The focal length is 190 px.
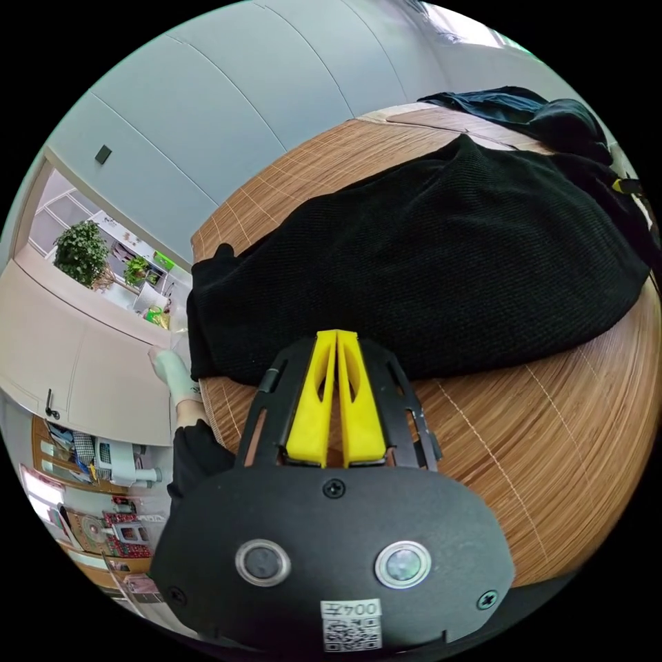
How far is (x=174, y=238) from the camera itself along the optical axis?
975 mm

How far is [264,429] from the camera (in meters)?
0.067

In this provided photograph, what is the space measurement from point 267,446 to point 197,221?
1.544 metres

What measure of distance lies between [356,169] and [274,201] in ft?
0.719

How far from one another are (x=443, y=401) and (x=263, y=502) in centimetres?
15.1

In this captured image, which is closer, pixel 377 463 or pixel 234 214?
pixel 377 463

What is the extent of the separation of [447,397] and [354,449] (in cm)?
11.9

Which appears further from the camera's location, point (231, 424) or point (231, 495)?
point (231, 424)

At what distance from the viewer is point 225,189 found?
3.108ft

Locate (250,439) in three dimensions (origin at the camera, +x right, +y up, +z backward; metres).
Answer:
(-0.032, -0.039, -0.065)

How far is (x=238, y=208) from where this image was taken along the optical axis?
489 mm

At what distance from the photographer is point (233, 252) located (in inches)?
14.56

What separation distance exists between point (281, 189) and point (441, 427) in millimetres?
605

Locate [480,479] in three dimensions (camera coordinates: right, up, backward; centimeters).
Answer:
(12.3, -11.9, -10.7)

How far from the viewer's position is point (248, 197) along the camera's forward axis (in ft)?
1.612

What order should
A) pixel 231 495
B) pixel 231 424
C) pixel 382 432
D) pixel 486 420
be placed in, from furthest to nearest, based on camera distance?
pixel 231 424, pixel 486 420, pixel 382 432, pixel 231 495

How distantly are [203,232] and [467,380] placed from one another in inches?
31.68

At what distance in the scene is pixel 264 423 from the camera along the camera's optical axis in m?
0.070

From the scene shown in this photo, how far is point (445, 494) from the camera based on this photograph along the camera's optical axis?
4.0 centimetres

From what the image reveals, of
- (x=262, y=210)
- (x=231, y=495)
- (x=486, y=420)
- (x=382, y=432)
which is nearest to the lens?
(x=231, y=495)

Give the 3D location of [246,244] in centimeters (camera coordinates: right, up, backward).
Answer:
(-19.2, 20.3, -37.5)

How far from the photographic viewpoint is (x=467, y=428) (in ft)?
0.420
